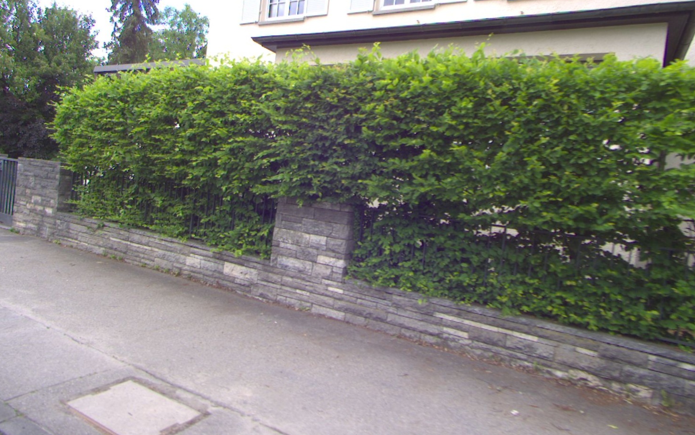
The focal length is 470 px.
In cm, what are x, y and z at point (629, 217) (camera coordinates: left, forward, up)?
(-221, 383, 1)

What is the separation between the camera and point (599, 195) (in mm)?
3934

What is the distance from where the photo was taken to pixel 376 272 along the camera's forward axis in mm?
5398

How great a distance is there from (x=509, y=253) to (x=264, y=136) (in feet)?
11.0

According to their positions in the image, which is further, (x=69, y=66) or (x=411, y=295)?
(x=69, y=66)

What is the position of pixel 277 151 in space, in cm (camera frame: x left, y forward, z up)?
(83, 550, 76)

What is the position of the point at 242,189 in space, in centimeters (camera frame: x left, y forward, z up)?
(137, 598, 35)

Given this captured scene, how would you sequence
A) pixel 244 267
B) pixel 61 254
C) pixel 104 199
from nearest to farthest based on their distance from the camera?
pixel 244 267, pixel 61 254, pixel 104 199

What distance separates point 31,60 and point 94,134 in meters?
16.7

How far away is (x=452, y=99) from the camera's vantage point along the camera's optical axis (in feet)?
14.7

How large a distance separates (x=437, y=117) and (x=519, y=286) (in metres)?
1.75

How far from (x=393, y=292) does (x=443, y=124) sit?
1.76 metres

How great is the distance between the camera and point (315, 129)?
5229 millimetres

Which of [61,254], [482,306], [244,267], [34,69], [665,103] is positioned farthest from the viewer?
[34,69]

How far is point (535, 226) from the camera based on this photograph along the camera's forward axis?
421 centimetres

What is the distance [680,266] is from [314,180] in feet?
11.5

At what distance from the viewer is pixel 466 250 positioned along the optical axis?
4.90 meters

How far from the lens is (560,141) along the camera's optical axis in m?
4.06

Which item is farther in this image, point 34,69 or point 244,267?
point 34,69

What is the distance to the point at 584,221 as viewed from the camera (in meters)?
4.06

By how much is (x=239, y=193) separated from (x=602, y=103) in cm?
404

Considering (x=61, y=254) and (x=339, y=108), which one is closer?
(x=339, y=108)

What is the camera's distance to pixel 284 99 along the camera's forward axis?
5.32m
